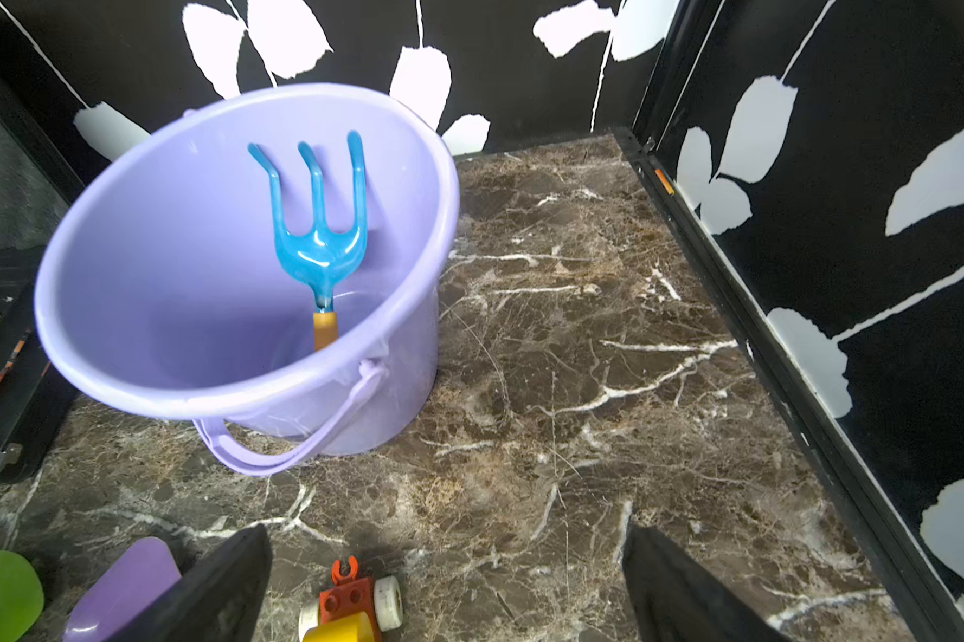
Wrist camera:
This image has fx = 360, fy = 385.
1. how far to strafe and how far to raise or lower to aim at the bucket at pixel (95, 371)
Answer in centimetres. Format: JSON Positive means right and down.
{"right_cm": -14.3, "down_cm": -0.9}
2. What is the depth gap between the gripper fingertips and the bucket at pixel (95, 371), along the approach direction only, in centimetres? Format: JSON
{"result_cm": 6.2}
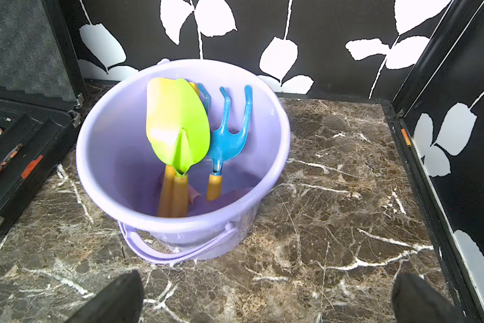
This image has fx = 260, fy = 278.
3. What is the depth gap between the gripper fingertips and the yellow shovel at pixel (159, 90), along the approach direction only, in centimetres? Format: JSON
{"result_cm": 24.4}
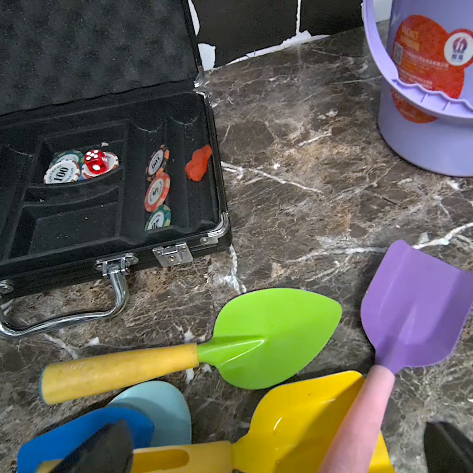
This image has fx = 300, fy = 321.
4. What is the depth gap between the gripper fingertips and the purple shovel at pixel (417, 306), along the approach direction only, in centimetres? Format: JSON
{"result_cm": 13.8}
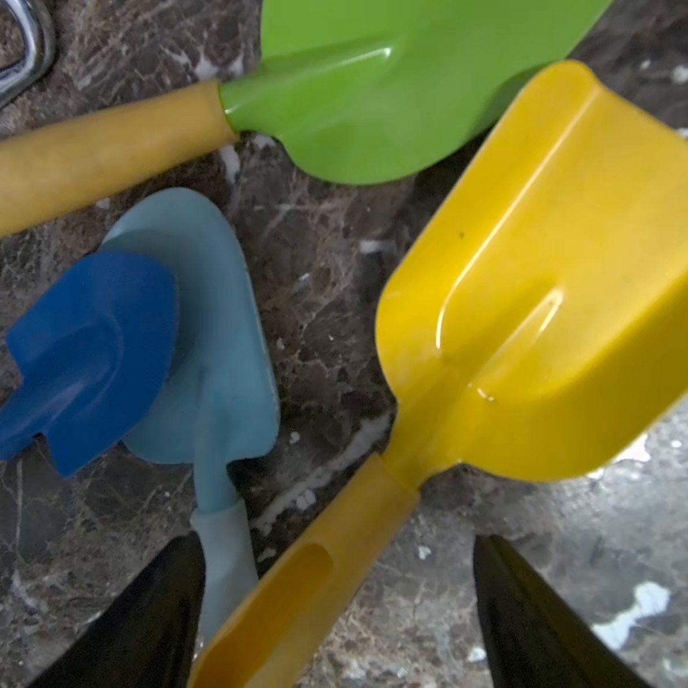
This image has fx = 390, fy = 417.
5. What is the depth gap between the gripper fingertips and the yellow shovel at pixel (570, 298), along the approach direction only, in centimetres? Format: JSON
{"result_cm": 3.1}
